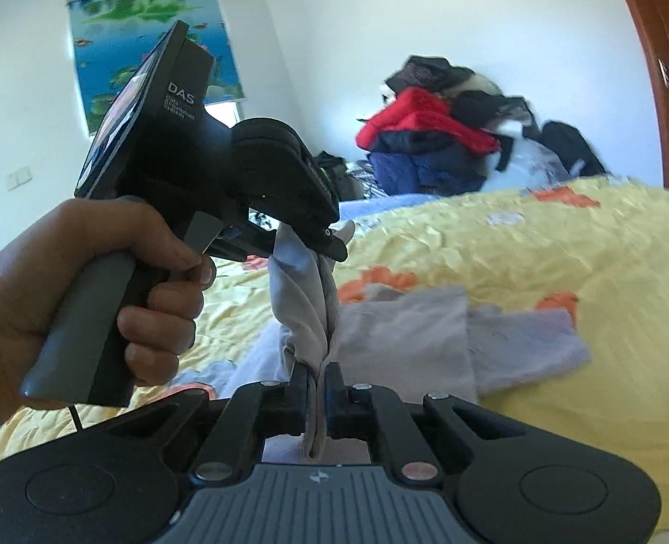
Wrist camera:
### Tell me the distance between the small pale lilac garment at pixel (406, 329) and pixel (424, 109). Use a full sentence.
Going straight from the small pale lilac garment at pixel (406, 329) to pixel (424, 109) covers 55.8 inches.

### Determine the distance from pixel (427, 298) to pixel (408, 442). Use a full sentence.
The actual distance between pixel (427, 298) and pixel (408, 442) is close to 10.9 inches.

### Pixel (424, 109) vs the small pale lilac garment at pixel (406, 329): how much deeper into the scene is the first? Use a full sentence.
Relative to the camera, pixel (424, 109) is deeper than the small pale lilac garment at pixel (406, 329) by 44.5 inches.

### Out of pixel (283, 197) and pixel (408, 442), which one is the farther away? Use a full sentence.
In this photo, of pixel (283, 197) and pixel (408, 442), the more distant one is pixel (283, 197).

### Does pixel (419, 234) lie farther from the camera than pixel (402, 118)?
No.

